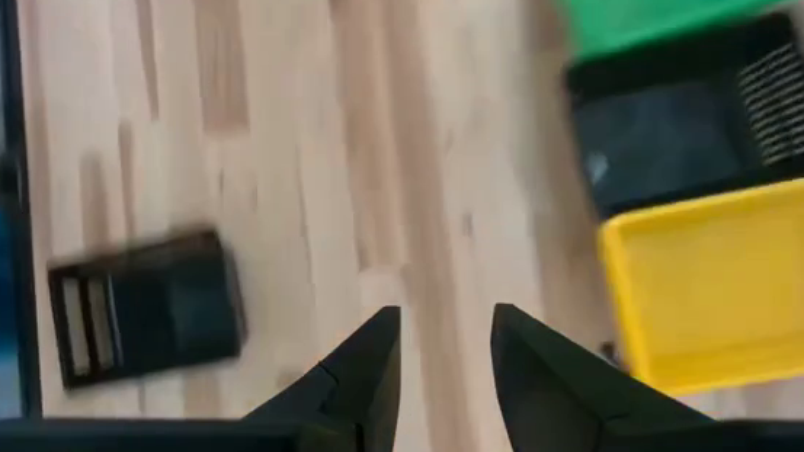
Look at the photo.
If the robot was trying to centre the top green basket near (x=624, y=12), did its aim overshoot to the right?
No.
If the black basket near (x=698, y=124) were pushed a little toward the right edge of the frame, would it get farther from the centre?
Yes.
